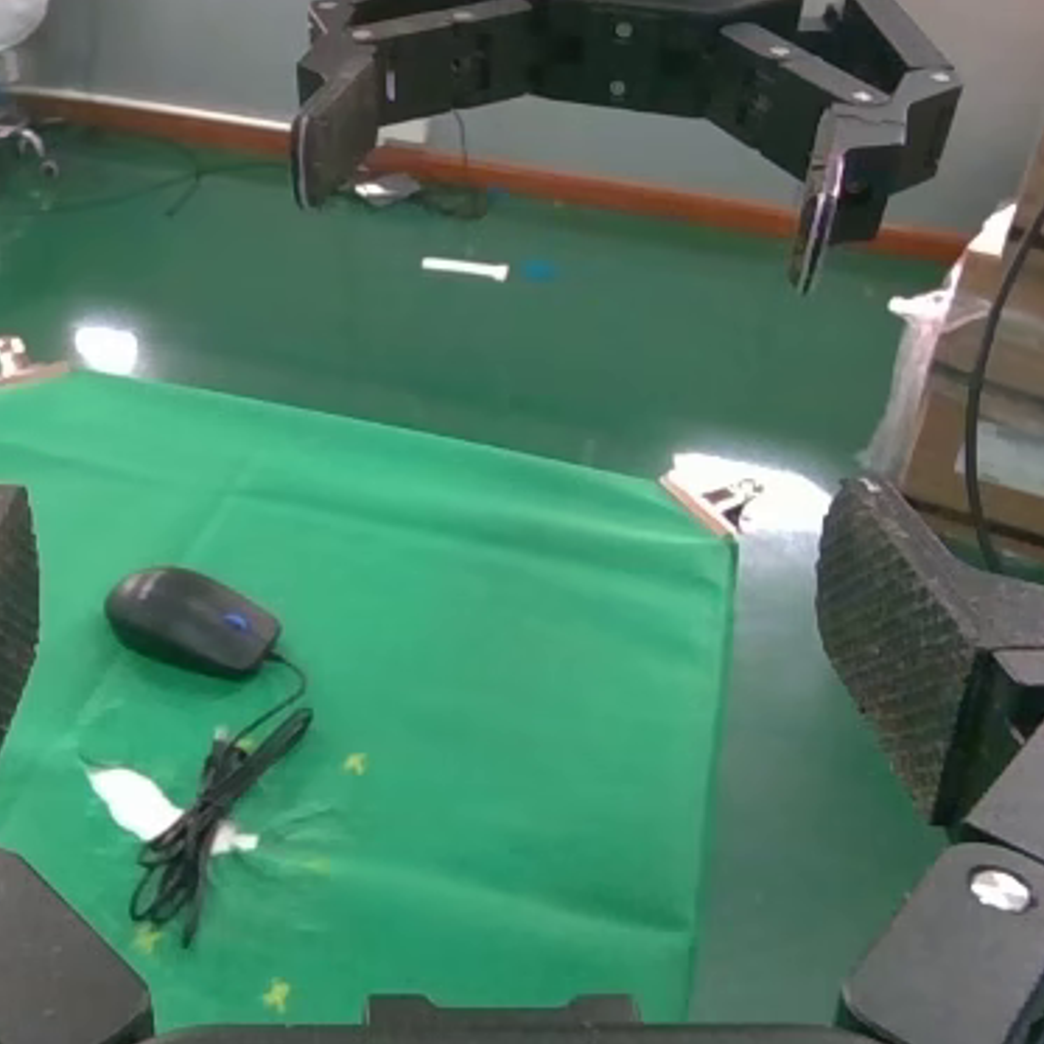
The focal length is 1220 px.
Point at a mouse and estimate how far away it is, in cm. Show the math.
Pixel: (183, 619)
Edges: (113, 590), (269, 653)
Span in pixels = sqrt((269 - 113)^2 + (653 - 590)^2) = 168 px
Real span: about 9.6 cm
Depth = focal length * real span / span in pixels = 1220 * 9.6 / 168 = 69.7 cm
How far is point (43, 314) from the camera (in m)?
2.617
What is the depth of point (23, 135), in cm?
331.7
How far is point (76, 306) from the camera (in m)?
2.647
